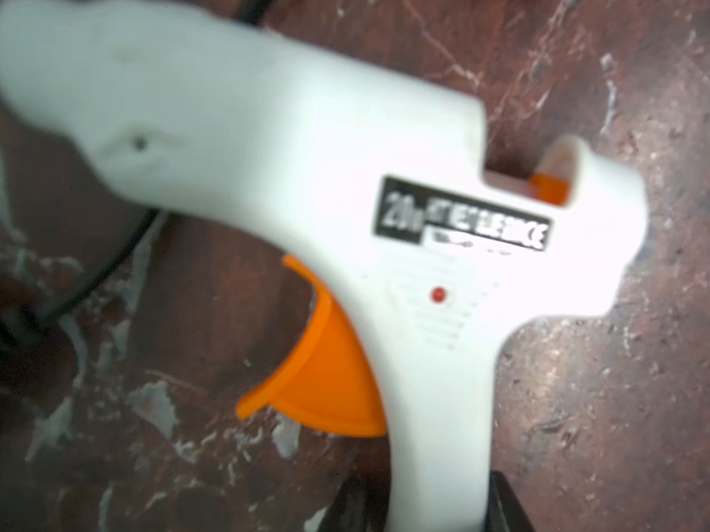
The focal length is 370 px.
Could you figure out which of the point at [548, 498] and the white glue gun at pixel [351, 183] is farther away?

point at [548, 498]

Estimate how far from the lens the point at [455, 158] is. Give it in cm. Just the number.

5.9

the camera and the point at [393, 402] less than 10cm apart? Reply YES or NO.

YES

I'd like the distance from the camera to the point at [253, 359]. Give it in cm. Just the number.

9.4

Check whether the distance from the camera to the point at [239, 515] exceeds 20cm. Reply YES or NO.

NO

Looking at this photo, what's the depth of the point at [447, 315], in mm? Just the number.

62

